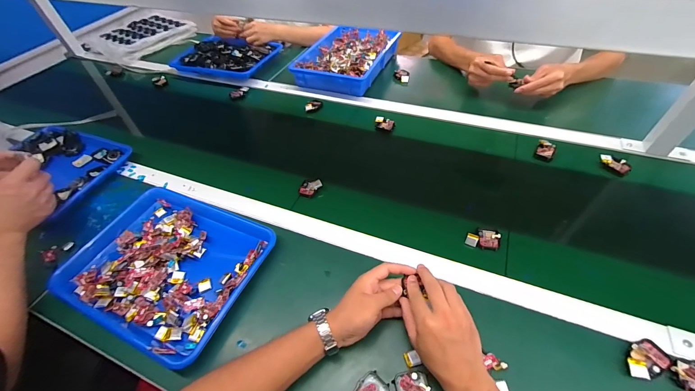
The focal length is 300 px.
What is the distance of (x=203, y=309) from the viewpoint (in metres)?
0.479

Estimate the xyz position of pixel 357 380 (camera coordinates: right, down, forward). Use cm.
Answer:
(1.3, 25.0, 40.6)

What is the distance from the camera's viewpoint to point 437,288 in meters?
0.396

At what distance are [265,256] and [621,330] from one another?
540 millimetres

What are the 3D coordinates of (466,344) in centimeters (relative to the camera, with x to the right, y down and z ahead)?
(14.1, 17.6, 35.6)

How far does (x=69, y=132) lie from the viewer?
2.536ft

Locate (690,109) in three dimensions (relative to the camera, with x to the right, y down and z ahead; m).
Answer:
(0.629, -0.158, 0.553)

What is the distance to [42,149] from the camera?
75.3 centimetres

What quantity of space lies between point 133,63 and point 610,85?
1.504 m

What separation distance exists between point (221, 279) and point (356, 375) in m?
0.264

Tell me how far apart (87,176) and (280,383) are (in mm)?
637

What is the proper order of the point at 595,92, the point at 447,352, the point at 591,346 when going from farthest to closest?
the point at 595,92, the point at 591,346, the point at 447,352

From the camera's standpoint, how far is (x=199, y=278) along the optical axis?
1.679 feet

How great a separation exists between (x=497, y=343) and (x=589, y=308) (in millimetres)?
146

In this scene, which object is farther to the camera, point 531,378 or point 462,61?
point 462,61

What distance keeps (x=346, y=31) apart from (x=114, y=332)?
1.004 m

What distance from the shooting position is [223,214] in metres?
0.587

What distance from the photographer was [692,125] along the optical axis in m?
0.561

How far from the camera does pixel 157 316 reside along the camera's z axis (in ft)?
1.553

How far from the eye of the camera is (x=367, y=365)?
41.8cm

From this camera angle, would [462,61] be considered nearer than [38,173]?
No

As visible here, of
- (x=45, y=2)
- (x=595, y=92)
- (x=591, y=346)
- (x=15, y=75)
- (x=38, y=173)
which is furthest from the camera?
(x=15, y=75)

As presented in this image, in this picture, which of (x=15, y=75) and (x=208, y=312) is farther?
(x=15, y=75)
